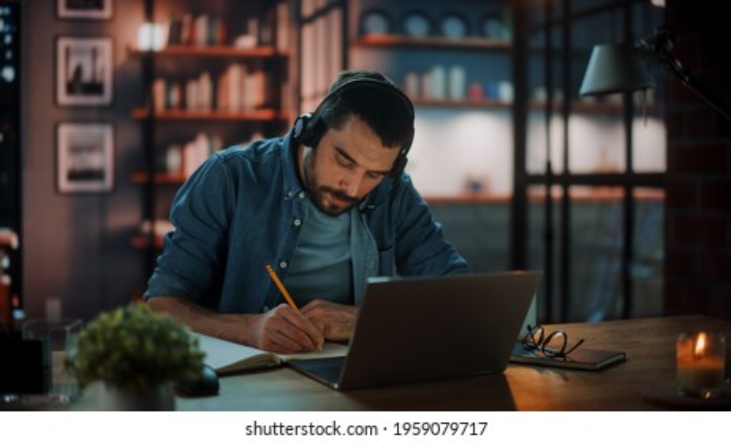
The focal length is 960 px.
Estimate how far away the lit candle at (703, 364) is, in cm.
119.9
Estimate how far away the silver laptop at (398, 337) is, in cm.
122.0
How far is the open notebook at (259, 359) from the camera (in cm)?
136.8
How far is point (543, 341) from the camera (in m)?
1.531
